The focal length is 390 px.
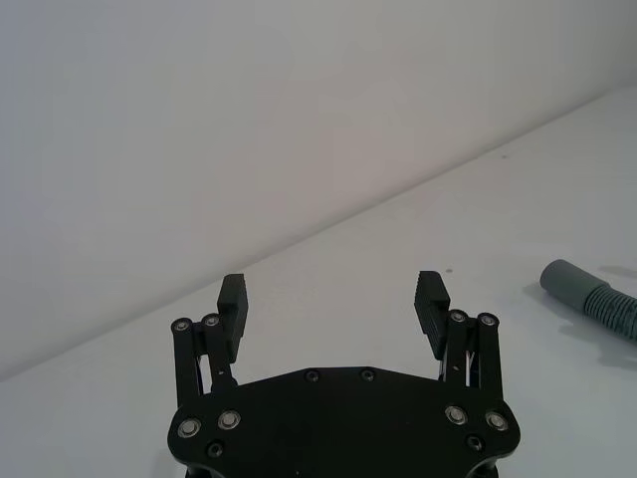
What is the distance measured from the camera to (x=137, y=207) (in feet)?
1.216

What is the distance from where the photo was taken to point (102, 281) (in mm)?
387

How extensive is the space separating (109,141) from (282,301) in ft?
0.678

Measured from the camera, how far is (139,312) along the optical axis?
0.422 m

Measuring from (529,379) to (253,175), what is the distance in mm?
309

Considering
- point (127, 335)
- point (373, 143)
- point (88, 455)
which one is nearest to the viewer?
point (88, 455)

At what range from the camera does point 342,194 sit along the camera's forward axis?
0.497 m

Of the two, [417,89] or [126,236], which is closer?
[126,236]

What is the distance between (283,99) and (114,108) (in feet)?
0.524

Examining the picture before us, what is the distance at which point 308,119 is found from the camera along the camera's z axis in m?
0.432

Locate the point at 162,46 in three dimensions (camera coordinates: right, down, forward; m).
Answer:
(-0.134, -0.159, 0.330)

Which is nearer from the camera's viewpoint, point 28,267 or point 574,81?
point 28,267

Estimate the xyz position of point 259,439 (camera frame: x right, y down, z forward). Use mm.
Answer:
(-14, 49, 92)

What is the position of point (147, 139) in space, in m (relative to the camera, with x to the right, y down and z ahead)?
(-0.155, -0.083, 0.350)

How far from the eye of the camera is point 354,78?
0.447 metres

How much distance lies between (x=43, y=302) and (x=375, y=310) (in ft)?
1.019

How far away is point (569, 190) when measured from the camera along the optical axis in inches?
18.85

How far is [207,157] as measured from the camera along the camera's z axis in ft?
1.264

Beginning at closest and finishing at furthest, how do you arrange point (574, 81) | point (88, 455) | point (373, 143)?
point (88, 455) → point (373, 143) → point (574, 81)

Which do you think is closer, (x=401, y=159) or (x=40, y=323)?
(x=40, y=323)

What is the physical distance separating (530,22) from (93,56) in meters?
0.559

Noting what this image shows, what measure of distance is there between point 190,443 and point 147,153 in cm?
31.6

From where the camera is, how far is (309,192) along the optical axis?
468 mm
